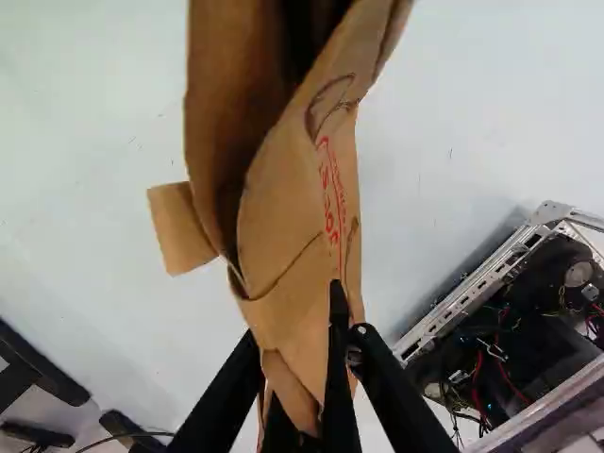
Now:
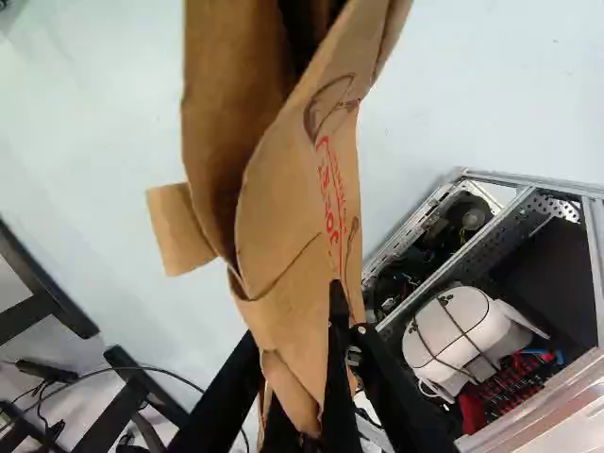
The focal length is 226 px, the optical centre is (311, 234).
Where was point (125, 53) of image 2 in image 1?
[89, 59]
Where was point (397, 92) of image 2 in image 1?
[471, 102]
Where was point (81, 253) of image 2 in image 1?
[58, 314]
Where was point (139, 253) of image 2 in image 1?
[130, 313]
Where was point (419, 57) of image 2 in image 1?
[502, 55]
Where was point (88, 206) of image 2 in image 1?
[59, 260]
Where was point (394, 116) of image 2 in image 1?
[465, 135]
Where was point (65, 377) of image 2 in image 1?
[60, 444]
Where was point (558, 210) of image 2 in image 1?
out of view
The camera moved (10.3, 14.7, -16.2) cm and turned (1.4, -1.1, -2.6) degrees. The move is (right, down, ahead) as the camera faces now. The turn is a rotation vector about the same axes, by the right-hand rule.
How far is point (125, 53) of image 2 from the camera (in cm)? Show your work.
Same point in image 1: (89, 59)
Lens distortion: too large to triangulate
Depth ~ 58.5 cm
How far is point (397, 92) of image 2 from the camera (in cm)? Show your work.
Same point in image 1: (471, 102)
Lens distortion: small
Corrected for the turn = (471, 102) rotated by (-1.4, 1.1, 2.6) degrees = (481, 115)
Disparity in x = 481 - 397 = 84 px
Pixels from centre = 481 - 311 = 170 px
Depth = (focal length * move right - pixels from centre * move ahead) / disparity = (226 * 10.3 - 170 * (-16.2)) / 84 = (2327.8 - (-2754)) / 84 = 5081.8 / 84 = 60.5 cm
